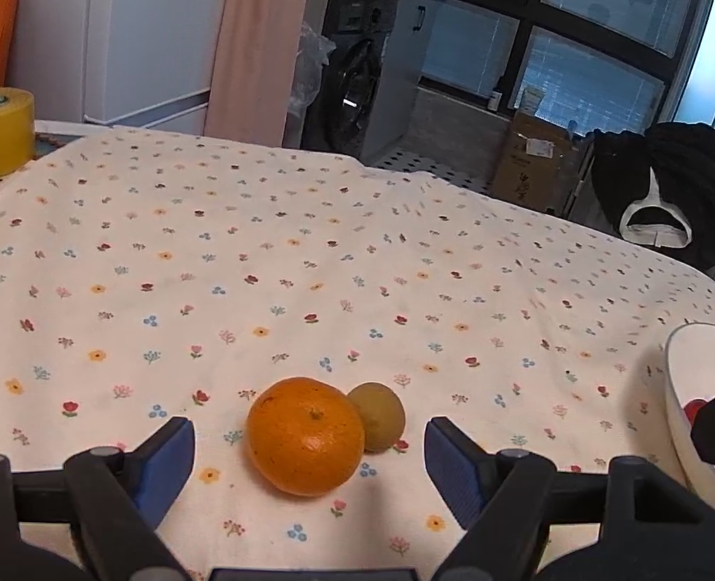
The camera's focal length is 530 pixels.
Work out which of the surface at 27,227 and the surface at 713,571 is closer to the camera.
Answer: The surface at 713,571
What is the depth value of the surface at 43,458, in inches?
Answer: 6.3in
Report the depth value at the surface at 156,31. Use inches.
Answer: 32.3in
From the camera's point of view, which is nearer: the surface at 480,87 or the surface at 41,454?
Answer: The surface at 41,454
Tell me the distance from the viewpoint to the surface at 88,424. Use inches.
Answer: 7.2in
